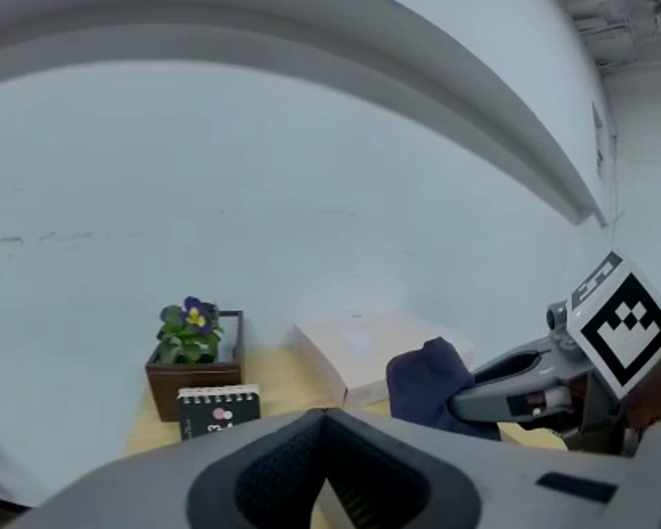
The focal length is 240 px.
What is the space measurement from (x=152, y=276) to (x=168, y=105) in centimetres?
32.7

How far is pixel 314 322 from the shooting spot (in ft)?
1.737

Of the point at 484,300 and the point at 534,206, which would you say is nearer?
the point at 484,300

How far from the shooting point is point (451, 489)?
42 mm

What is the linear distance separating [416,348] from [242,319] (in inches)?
13.79

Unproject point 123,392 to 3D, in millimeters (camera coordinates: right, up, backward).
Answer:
(-457, -270, -379)

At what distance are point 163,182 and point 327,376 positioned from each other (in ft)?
1.504

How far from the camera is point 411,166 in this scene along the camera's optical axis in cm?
60.6

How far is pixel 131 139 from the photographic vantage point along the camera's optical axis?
0.345 metres

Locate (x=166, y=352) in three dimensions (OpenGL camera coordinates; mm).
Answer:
(-224, -116, -273)

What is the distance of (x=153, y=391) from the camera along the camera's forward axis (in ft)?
0.807

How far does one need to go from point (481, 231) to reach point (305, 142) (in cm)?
65.7

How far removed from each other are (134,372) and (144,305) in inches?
6.13

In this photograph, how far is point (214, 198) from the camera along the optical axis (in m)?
0.428

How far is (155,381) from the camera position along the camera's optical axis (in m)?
0.245

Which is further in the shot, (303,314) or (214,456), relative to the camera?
(303,314)

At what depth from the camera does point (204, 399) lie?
240 mm

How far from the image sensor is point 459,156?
67.8 centimetres

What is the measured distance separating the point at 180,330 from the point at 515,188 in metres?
1.178

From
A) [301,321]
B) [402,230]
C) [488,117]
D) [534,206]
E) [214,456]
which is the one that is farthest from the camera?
[534,206]

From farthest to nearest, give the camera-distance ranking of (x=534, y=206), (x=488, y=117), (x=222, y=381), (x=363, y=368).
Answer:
(x=534, y=206), (x=488, y=117), (x=363, y=368), (x=222, y=381)

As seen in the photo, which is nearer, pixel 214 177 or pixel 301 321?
pixel 214 177

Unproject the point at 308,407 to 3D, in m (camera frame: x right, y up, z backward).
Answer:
(-0.034, -0.224, -0.337)
